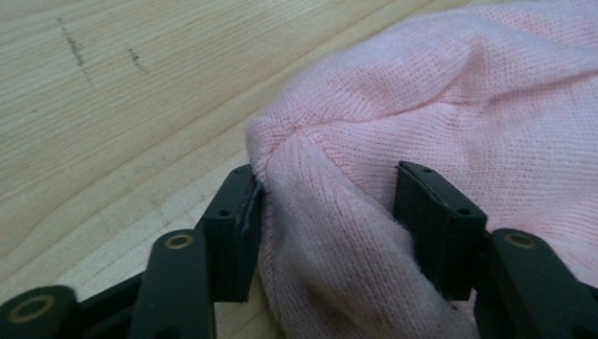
Where in the image do you see the pink beanie, and how far from the camera (in mm)? It may not be in the frame, in which case answer "N/A".
Answer: column 457, row 92, 116 mm
